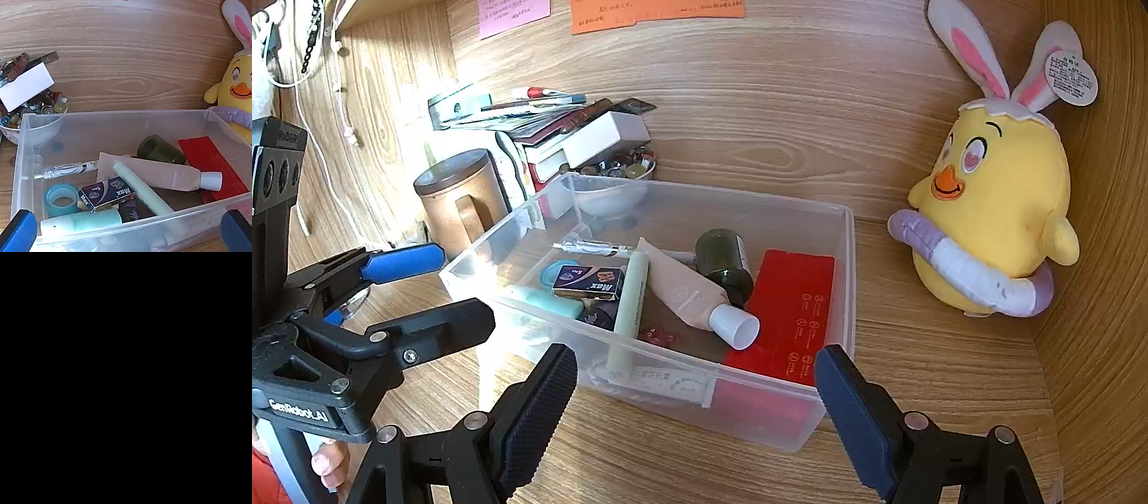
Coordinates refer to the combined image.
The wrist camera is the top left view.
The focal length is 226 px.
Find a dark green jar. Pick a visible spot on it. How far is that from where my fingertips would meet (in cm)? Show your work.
Where the fingertips would meet: pixel (129, 208), depth ≈ 13.1 cm
Dark green jar: pixel (160, 150), depth ≈ 27.3 cm
Ahead = object depth - fingertip depth = 27.3 - 13.1 = 14.2 cm
Right of the fingertips ≈ 3.8 cm
Down from the fingertips ≈ -3.4 cm
Straight-line distance = sqrt(ahead^2 + right^2 + down^2) = sqrt(14.2^2 + 3.8^2 + (-3.4)^2) = 15.1 cm
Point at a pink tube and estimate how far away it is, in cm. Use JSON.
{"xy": [159, 174], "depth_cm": 24.7}
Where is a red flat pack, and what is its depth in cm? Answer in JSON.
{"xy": [213, 164], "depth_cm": 27.8}
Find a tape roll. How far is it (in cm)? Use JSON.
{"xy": [61, 200], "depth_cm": 22.4}
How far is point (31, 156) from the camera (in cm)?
24.5
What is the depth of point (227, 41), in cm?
38.7
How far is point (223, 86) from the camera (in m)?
0.389
